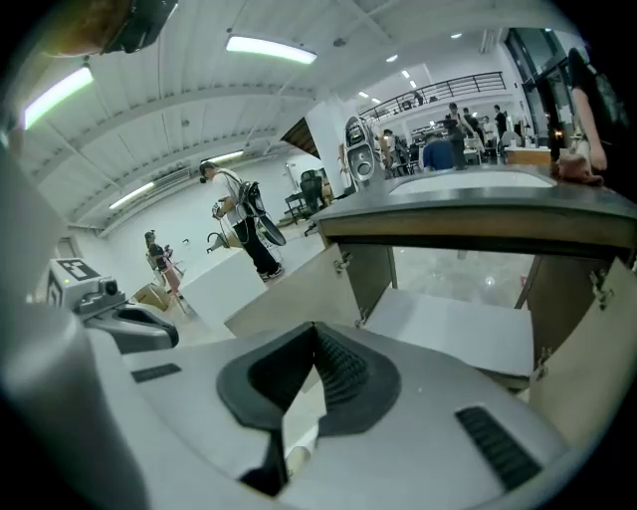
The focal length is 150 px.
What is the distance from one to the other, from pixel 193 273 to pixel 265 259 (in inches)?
34.61

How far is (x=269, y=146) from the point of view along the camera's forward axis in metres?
3.64

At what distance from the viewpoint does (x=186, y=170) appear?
2768 millimetres

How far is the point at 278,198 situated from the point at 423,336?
452.7 centimetres

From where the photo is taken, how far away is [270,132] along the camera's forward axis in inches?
125.09

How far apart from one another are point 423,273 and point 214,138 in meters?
4.26

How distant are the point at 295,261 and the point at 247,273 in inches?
30.96

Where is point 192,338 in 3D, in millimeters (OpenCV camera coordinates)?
(-1431, 1005, 1300)

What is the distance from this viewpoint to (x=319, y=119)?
2.59m

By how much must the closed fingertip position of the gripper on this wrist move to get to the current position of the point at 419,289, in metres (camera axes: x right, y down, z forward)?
(0.721, 0.215, 0.811)

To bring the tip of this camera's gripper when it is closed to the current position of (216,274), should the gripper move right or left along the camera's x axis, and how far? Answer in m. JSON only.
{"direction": "left", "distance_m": 0.932}

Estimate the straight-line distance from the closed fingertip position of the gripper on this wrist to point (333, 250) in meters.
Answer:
0.34

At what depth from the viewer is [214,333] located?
1281 millimetres

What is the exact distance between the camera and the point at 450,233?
22.9 centimetres

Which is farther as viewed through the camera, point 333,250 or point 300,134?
point 300,134

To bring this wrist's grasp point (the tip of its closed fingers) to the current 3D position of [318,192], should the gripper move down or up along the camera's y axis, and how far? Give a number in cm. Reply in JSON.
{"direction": "up", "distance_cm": 104.9}

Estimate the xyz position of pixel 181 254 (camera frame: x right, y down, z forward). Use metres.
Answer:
(-3.509, 0.093, 3.146)

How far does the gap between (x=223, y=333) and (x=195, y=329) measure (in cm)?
61.2

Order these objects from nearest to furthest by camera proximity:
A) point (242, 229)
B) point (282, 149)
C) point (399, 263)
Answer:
point (399, 263) < point (242, 229) < point (282, 149)

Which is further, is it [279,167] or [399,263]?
[279,167]

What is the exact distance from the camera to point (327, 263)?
1.412ft

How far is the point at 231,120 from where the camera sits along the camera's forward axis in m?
2.13

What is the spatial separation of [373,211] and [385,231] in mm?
57

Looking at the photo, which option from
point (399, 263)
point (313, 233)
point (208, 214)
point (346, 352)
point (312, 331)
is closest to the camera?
point (346, 352)

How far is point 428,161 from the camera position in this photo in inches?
48.75

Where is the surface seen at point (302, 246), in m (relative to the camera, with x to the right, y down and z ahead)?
(-0.252, -0.075, 2.537)

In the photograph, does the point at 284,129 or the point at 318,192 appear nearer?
the point at 318,192
